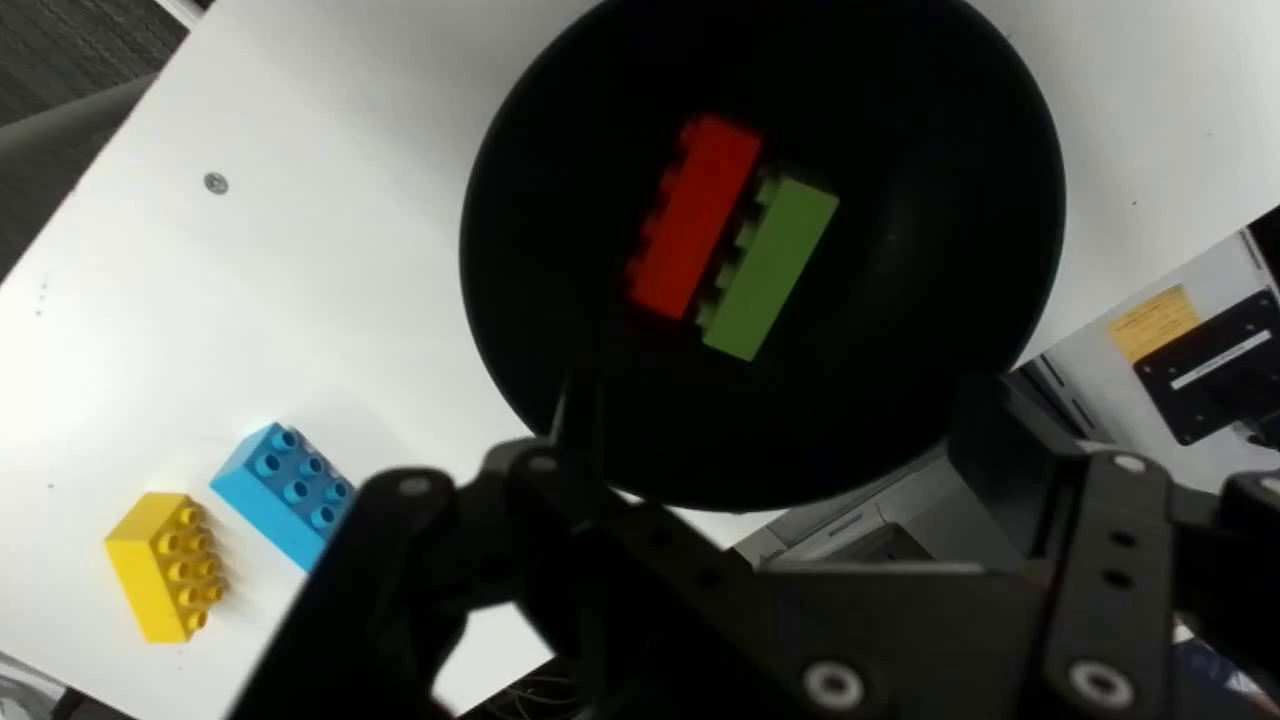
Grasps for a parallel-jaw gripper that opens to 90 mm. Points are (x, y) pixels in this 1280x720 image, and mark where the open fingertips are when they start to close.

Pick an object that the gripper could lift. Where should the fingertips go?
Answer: [[120, 484], [228, 615]]

